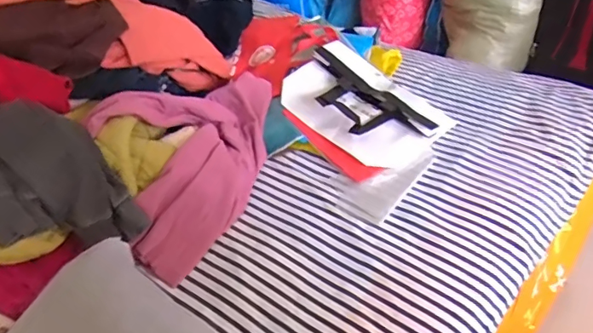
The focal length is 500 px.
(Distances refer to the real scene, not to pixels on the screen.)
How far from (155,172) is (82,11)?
0.359 m

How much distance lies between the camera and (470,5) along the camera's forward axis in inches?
68.88

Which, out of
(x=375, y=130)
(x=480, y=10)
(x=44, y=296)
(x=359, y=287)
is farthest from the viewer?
(x=480, y=10)

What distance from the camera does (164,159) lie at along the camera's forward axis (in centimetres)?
88.3

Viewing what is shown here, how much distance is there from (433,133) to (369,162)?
0.138 m

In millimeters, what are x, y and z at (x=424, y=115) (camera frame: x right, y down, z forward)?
(268, -107, 1021)

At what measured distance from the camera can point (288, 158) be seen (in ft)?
3.296

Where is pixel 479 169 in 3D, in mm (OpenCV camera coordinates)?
(345, 5, 916)

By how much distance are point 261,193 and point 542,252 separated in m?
0.504

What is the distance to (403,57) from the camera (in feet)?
3.942

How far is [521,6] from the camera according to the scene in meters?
1.644

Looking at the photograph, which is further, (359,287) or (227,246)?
(227,246)

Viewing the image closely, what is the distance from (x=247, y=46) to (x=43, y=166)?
2.135 feet

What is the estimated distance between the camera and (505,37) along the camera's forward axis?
1.735 meters

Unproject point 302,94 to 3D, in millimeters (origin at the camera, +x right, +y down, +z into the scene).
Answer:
(13, -154, 1080)

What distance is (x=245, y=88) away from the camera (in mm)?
1091

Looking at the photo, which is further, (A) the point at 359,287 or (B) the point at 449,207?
(B) the point at 449,207

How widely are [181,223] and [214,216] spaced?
56 mm

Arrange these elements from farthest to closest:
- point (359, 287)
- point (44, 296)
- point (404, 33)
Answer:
point (404, 33), point (359, 287), point (44, 296)

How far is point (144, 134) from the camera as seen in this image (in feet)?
2.940

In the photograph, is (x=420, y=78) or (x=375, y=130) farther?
(x=420, y=78)

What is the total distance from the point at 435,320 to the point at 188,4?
93.0cm

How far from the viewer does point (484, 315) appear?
0.704 metres
